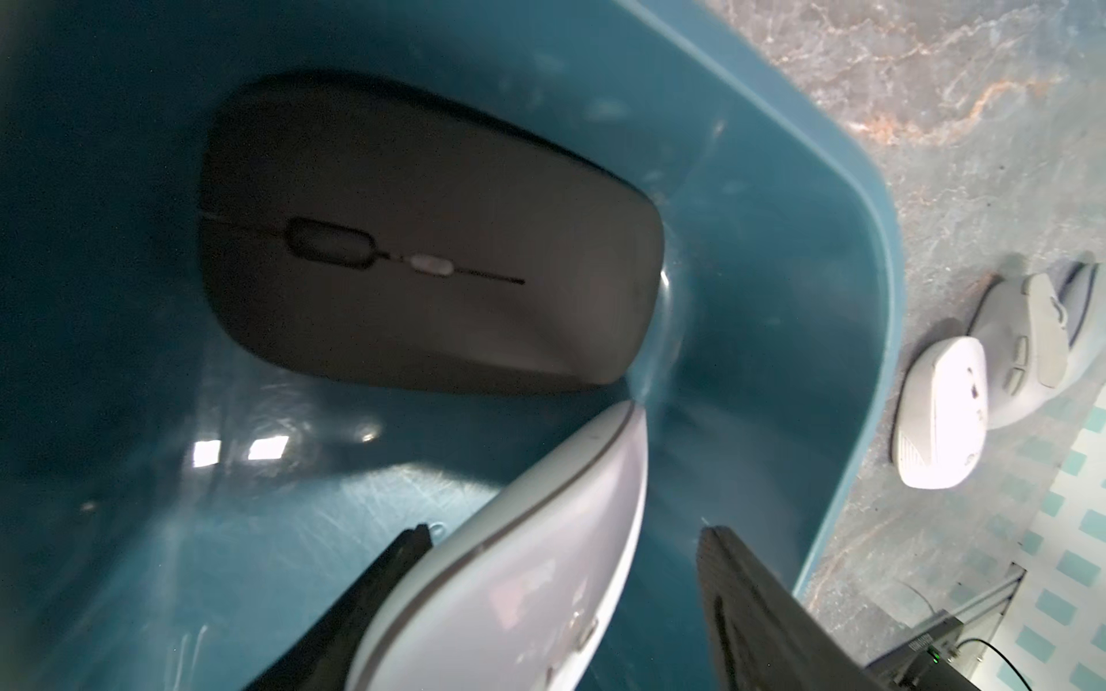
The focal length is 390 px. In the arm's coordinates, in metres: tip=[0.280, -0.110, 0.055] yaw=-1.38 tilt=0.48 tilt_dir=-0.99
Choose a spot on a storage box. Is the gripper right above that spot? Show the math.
Storage box: at (867, 269)
Going straight down, the gripper lands at: (510, 468)
Gap right in the picture ~ 0.062 m
Gap up in the picture ~ 0.064 m
Picture right, in the arm's axes = (cos(yaw), sin(yaw)) = (cos(-1.38), sin(-1.38)) = (0.190, -0.982)
Picture up, in the arm's axes = (-sin(yaw), cos(yaw)) = (0.982, 0.190)
Move = gap right * picture right + gap up * picture up = 0.062 * (0.190, -0.982) + 0.064 * (0.982, 0.190) = (0.075, -0.049) m
New position = tip + move = (0.280, -0.110) + (0.075, -0.049) = (0.355, -0.159) m
Length of the move = sqrt(0.075**2 + (-0.049)**2) = 0.090 m
Lined up (within 0.02 m)? 0.090 >= 0.02, so no
